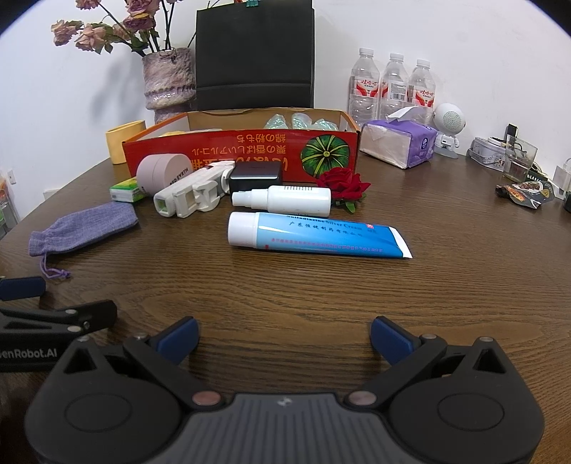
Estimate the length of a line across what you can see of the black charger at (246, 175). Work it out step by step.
Real size ≈ 5.9 cm
Opposite edges: (227, 180), (281, 169)
Size in the image = sqrt((281 - 227)^2 + (180 - 169)^2) = 55 px
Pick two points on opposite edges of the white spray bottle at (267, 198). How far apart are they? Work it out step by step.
Real size ≈ 9.6 cm
Opposite edges: (231, 196), (331, 202)
Size in the image = sqrt((331 - 231)^2 + (202 - 196)^2) = 100 px
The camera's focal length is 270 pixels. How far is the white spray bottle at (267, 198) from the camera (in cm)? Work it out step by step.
Depth = focal length * real size / size in the image = 270 * 9.6 / 100 = 25.9 cm
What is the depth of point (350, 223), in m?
0.219
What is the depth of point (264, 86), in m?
0.453
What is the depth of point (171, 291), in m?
0.178
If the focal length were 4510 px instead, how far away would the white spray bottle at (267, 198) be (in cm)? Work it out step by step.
Depth = focal length * real size / size in the image = 4510 * 9.6 / 100 = 433.0 cm
